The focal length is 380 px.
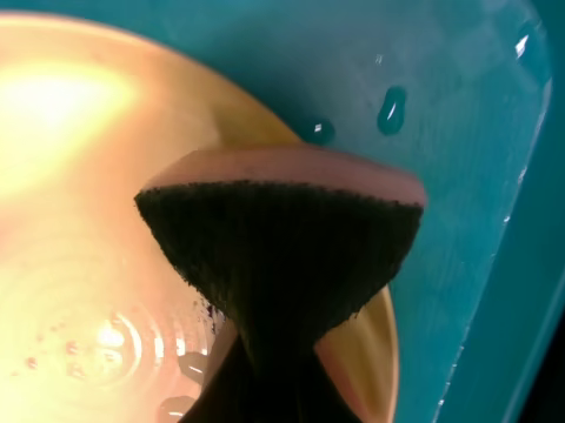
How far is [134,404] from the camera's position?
0.126 m

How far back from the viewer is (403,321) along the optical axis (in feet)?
0.406

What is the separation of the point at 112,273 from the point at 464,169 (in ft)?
0.361

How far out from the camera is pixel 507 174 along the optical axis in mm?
114

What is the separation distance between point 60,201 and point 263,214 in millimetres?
73

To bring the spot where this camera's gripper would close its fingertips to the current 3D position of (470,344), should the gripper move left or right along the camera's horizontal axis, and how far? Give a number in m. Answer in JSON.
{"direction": "right", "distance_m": 0.064}

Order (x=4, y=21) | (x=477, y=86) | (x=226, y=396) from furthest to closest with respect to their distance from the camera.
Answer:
1. (x=477, y=86)
2. (x=4, y=21)
3. (x=226, y=396)

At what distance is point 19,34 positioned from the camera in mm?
91

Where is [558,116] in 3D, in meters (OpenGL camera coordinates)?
(0.076, 0.026, -0.107)

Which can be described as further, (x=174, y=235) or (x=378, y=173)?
(x=378, y=173)

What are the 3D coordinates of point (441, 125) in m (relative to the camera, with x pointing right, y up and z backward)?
(0.046, 0.025, -0.110)

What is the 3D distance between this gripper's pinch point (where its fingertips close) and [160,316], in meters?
0.043

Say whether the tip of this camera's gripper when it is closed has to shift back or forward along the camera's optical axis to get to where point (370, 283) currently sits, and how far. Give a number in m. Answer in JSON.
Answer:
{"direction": "back", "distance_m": 0.022}

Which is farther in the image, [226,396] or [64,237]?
[64,237]

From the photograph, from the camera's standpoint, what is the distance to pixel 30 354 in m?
0.121

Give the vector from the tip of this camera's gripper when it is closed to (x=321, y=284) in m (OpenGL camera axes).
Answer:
(0.011, 0.021, 0.023)

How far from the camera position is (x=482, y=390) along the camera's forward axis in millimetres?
123

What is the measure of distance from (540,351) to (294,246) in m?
0.088

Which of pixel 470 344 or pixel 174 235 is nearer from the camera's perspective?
pixel 174 235

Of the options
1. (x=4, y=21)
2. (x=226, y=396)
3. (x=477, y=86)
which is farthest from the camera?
(x=477, y=86)

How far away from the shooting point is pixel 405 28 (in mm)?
105

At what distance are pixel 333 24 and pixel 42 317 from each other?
0.125 m

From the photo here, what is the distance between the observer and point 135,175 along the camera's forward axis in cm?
11.0

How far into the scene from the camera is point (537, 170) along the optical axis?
0.111 meters

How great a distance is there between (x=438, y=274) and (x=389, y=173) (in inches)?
1.43

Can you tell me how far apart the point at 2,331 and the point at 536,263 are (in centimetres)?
16.5

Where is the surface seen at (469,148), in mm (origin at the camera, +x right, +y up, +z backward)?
(54, 18, -112)
